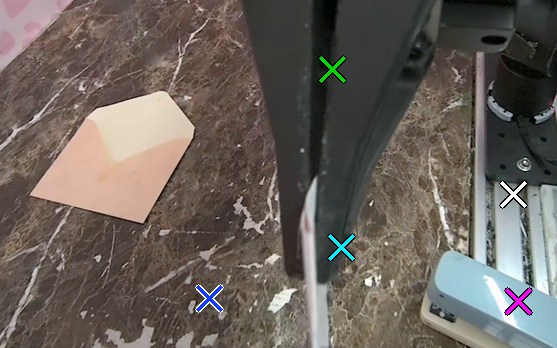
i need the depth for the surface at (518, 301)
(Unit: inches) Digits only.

10.8

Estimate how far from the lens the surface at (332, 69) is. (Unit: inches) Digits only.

3.4

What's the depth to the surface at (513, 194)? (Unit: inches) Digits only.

15.0

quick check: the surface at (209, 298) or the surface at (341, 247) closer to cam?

surface at (341, 247)

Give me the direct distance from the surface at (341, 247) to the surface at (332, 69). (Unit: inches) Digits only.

1.6

